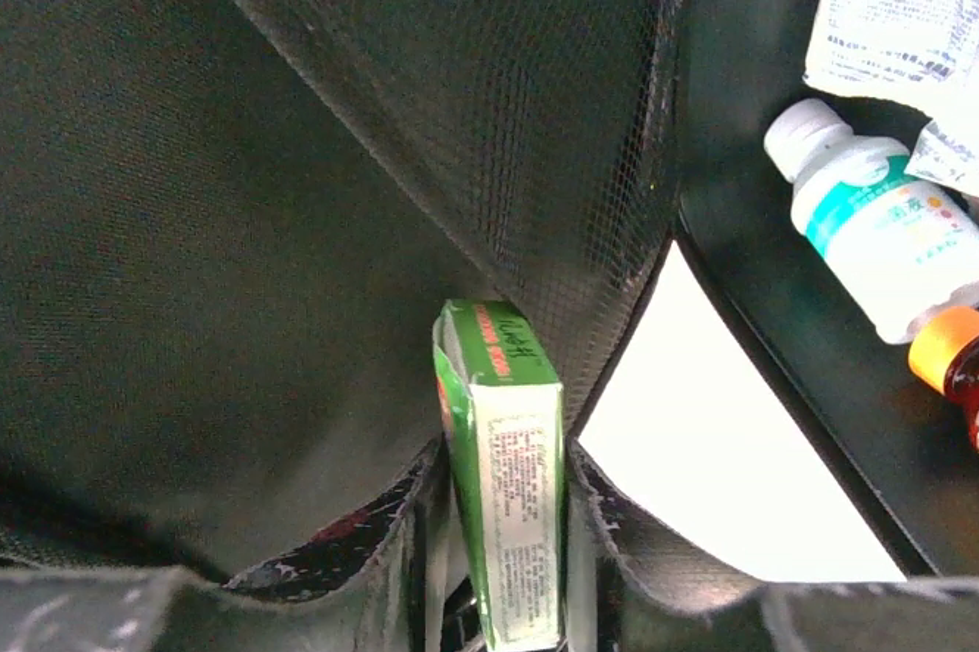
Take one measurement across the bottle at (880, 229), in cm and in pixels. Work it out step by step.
Actual size ≈ 9.8 cm
Edge pixels: (775, 120), (952, 303)
Size in pixels = √((952 - 775)² + (303 - 120)²) = 255 px
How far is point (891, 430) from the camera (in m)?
0.227
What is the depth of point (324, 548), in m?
0.082
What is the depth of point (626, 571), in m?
0.072
